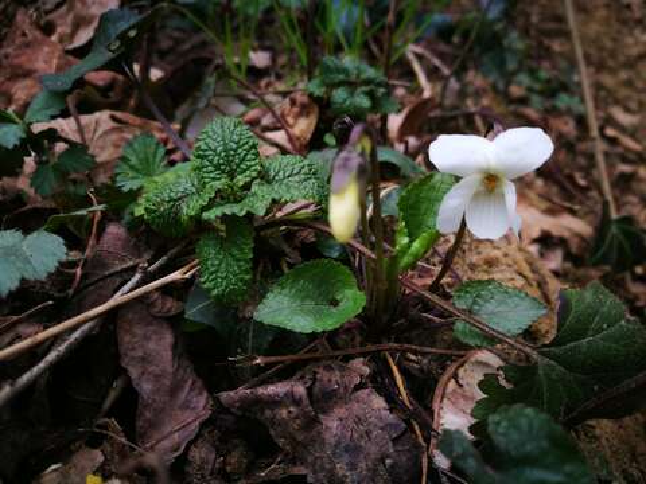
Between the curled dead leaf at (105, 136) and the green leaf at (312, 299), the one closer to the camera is the green leaf.
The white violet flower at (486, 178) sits 176mm from the camera.
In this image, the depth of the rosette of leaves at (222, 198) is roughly 192mm.
